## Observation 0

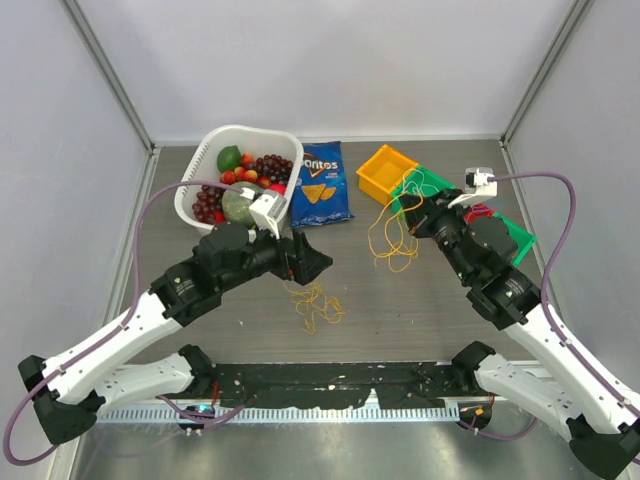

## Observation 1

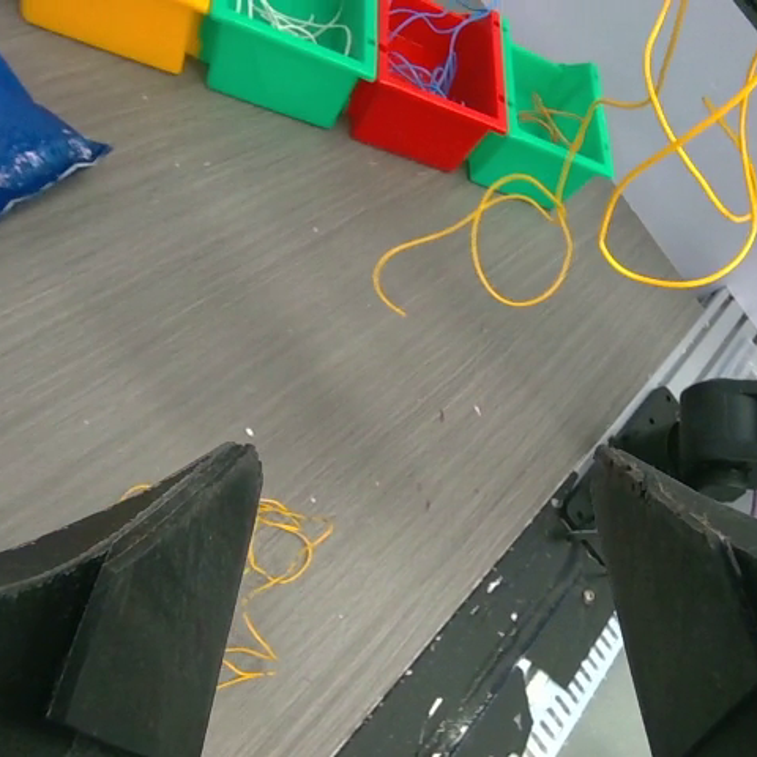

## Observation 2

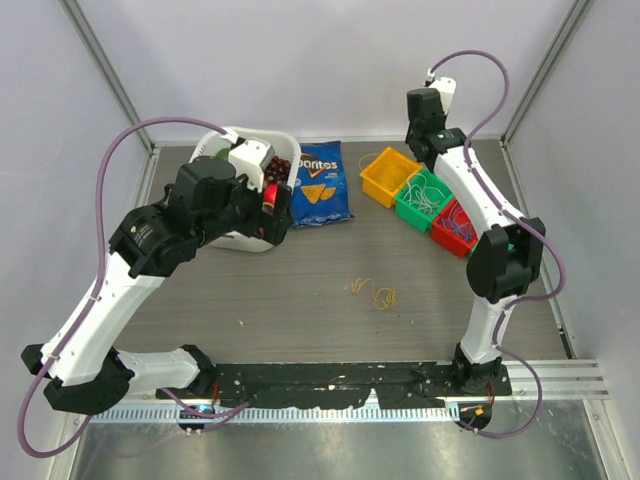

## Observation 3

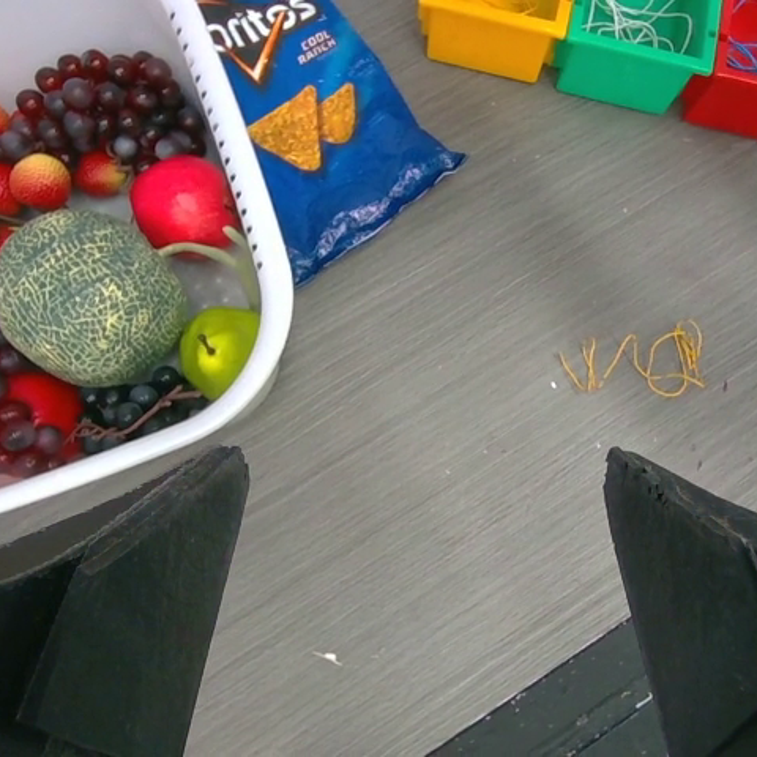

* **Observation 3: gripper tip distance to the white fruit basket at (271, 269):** 0.250 metres
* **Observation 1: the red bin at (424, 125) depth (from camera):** 0.515 metres
